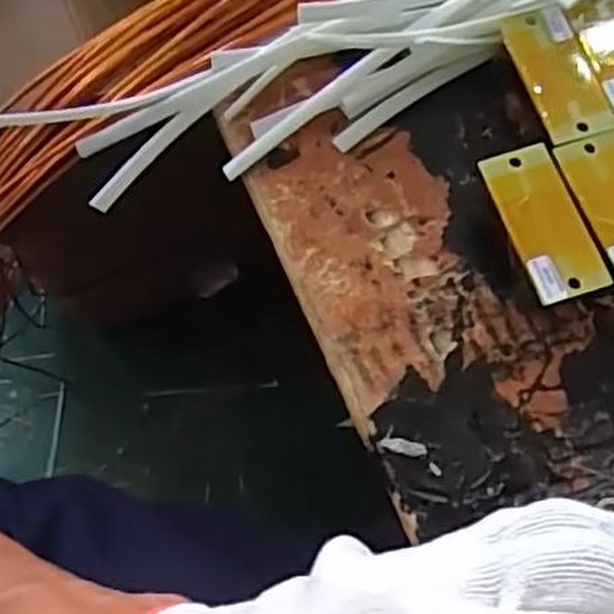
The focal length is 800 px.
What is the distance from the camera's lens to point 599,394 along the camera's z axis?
14.22 inches

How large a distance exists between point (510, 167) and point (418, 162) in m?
0.051

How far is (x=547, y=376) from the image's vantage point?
363 millimetres

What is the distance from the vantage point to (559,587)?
0.194 m

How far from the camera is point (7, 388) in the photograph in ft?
3.711

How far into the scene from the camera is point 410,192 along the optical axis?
0.393m

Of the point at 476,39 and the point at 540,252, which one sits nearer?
the point at 540,252

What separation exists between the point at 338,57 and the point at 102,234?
55.8cm

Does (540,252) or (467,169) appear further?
(467,169)

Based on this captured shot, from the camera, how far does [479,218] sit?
1.253ft

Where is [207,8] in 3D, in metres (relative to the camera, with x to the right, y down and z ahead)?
(-0.052, -0.156, 0.411)

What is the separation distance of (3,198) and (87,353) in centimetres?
67.9

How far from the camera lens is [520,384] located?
36.3 cm

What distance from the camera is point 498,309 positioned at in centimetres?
37.3

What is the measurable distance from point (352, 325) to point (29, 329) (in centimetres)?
83.7

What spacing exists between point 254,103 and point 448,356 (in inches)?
6.28

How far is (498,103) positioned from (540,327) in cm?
11.5

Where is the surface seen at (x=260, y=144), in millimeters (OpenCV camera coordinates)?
(-23, -81, 396)

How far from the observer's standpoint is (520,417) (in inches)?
14.18

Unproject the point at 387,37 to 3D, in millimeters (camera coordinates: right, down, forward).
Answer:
(39, -130, 385)
